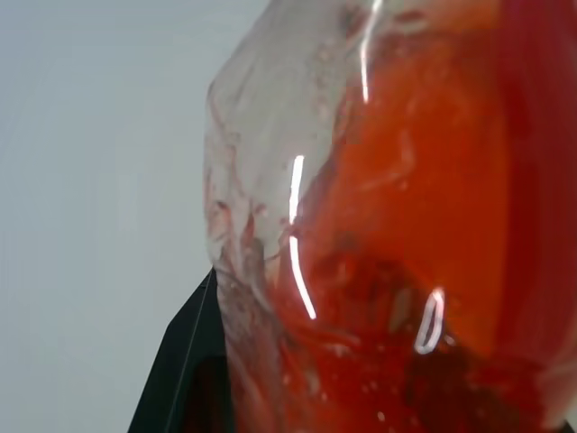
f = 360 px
How far away from the viewer does the spot at (189, 358) sit? (in inches) Looks like 2.6 inches.
